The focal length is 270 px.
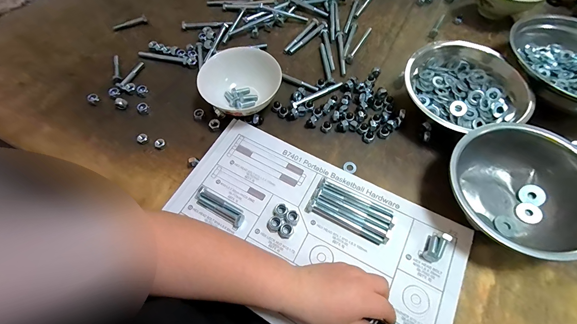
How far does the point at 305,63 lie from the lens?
20.77 inches

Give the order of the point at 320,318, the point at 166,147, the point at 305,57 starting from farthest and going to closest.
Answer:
1. the point at 305,57
2. the point at 166,147
3. the point at 320,318

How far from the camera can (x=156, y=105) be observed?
485 mm

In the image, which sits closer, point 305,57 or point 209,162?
point 209,162

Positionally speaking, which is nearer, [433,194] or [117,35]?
[433,194]

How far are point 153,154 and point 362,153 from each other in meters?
0.335

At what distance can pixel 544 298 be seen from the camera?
32.7 centimetres

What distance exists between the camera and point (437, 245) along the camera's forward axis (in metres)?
0.342

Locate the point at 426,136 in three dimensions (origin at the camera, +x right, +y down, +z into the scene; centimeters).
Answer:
(21.9, -4.0, 42.3)

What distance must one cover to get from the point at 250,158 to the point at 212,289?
0.674 ft

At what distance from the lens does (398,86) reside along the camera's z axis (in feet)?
1.596

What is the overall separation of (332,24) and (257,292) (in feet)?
1.727

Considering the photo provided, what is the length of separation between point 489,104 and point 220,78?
440 millimetres

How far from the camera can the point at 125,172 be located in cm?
41.9

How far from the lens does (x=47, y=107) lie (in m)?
0.478

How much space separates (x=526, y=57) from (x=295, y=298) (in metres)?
0.605

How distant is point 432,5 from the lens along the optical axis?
0.591 meters

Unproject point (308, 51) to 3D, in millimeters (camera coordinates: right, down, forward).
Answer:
(41, -223, 539)

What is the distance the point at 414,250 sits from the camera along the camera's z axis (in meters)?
0.348

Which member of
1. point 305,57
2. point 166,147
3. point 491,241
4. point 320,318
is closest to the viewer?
point 320,318

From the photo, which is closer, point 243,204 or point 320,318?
point 320,318

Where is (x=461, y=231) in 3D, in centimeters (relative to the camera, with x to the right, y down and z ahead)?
(23.0, 9.2, 35.5)

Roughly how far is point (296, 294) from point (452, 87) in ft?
1.367
